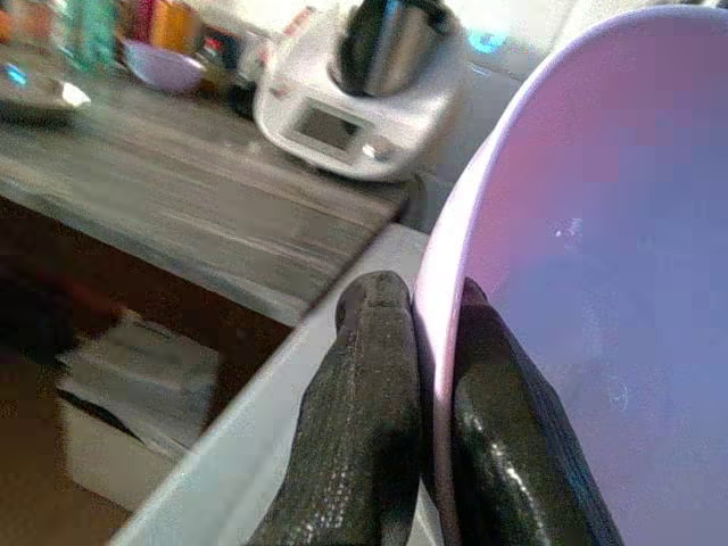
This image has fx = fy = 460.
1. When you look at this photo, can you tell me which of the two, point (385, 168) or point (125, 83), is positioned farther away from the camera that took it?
Point (125, 83)
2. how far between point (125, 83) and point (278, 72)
Around 34.7cm
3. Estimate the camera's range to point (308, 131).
Around 75.3cm
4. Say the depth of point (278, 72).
Around 80.1cm
